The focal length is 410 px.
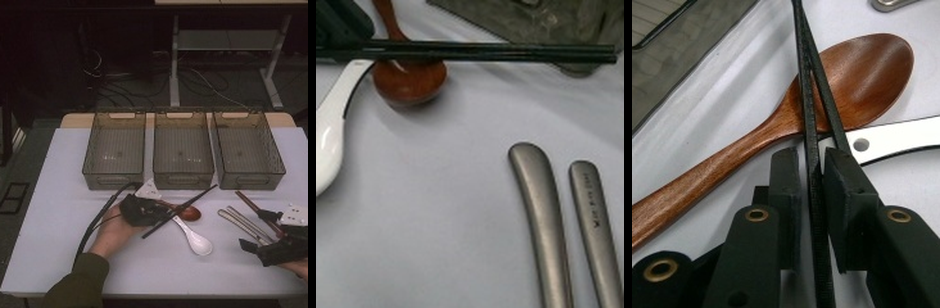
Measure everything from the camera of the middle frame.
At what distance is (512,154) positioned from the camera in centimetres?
19.9

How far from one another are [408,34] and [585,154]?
151 millimetres

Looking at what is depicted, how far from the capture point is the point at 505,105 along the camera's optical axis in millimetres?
228

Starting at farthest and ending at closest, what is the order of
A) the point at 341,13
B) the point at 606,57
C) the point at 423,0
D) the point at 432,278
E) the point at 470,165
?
1. the point at 423,0
2. the point at 341,13
3. the point at 606,57
4. the point at 470,165
5. the point at 432,278

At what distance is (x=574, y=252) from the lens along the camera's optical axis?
0.548 ft

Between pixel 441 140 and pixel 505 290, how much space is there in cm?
8.4

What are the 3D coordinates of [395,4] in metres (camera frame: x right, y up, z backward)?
(-0.059, 0.117, -0.312)

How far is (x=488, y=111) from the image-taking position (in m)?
0.225

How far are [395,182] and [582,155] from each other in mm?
90

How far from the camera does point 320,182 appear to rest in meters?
0.170

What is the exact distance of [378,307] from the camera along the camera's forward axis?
15.0 cm

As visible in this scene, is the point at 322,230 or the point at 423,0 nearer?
the point at 322,230

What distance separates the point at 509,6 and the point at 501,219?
0.139 m

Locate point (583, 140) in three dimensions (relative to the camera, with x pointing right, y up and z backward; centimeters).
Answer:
(5.5, 0.6, -20.9)

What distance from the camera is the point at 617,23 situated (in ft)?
0.764

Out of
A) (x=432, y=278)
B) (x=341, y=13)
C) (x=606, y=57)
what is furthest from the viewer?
(x=341, y=13)

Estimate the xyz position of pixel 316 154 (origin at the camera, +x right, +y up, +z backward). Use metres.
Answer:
(-0.074, 0.000, -0.187)

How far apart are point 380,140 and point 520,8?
115mm

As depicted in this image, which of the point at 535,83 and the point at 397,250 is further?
the point at 535,83

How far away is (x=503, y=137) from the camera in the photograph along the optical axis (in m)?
0.211

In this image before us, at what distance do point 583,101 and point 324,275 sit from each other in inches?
6.26

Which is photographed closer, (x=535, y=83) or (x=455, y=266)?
(x=455, y=266)

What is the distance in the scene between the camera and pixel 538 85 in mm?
240
